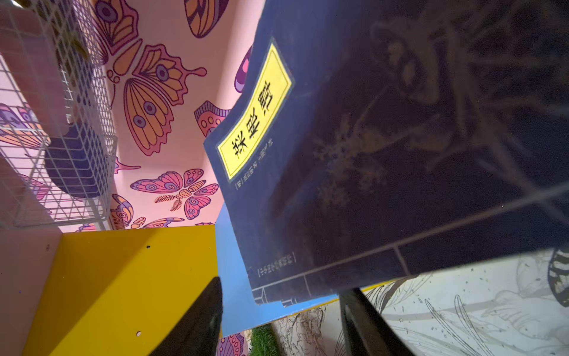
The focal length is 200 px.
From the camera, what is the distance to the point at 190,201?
0.59 meters

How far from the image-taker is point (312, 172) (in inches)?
3.68

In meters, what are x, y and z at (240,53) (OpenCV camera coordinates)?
(-0.062, -0.179, 0.321)

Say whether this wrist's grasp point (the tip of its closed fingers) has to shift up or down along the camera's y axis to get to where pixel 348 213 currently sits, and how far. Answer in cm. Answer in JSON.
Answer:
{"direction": "up", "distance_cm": 3.6}

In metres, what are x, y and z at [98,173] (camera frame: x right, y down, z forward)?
(-0.209, 0.000, 0.231)

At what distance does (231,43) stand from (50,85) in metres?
0.23

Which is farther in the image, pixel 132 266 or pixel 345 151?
pixel 132 266

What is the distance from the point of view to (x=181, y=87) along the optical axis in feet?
1.11

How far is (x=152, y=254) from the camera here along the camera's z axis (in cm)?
37.9

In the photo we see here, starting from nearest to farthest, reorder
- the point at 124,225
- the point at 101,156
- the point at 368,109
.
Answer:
1. the point at 368,109
2. the point at 101,156
3. the point at 124,225

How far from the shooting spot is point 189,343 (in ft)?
0.20

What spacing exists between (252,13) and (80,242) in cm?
45.2

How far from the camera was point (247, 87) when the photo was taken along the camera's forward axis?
0.439 feet

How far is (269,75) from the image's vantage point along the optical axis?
0.11 m

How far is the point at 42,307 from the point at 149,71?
357mm

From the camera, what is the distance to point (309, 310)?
14.53 inches

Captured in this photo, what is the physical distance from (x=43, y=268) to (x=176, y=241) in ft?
0.59

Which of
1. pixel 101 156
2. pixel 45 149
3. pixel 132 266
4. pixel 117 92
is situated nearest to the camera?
pixel 45 149

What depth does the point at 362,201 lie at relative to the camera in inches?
2.95

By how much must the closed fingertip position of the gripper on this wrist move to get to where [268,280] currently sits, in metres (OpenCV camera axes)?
(-0.006, 0.016, 0.039)

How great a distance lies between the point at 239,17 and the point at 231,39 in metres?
0.03

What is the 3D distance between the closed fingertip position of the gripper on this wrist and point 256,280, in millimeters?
56

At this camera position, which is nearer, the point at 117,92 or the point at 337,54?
the point at 337,54

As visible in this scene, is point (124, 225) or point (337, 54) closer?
point (337, 54)

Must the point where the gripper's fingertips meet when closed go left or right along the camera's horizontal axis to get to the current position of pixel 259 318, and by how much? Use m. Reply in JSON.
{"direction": "left", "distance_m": 0.022}

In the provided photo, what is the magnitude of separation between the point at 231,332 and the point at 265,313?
14.5cm

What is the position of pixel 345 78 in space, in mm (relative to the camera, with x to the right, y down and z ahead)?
(25, -33, 75)
